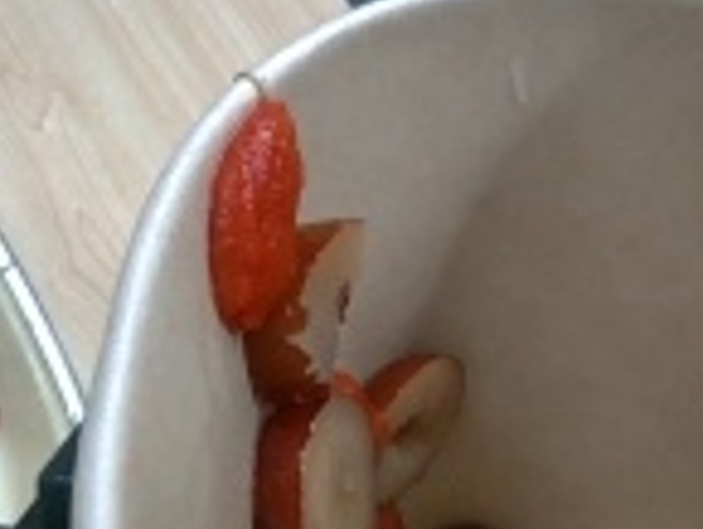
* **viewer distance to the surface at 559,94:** 4.2 inches
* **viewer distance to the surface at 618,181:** 4.5 inches
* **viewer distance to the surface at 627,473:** 5.8 inches
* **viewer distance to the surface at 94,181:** 16.0 inches
